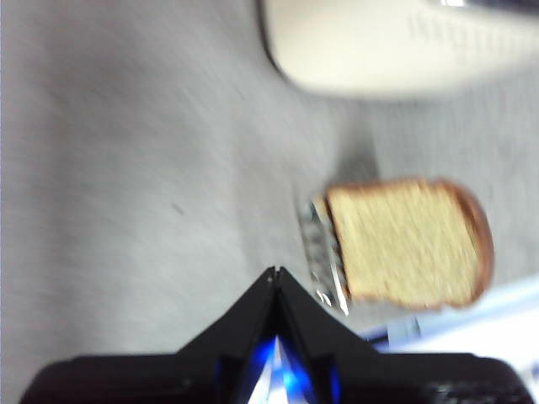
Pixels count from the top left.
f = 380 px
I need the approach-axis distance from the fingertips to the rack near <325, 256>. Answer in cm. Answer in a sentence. The rack near <325, 256> lies ahead of the gripper tips, along the gripper axis, by 20.9 cm.
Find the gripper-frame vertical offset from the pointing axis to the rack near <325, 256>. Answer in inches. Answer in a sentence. The gripper's vertical error to the rack near <325, 256>, expressed in its own frame, is 4.1 in down.
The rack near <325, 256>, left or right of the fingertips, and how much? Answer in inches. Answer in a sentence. The arm's lateral step to align the jaws with the rack near <325, 256> is 1.9 in right.
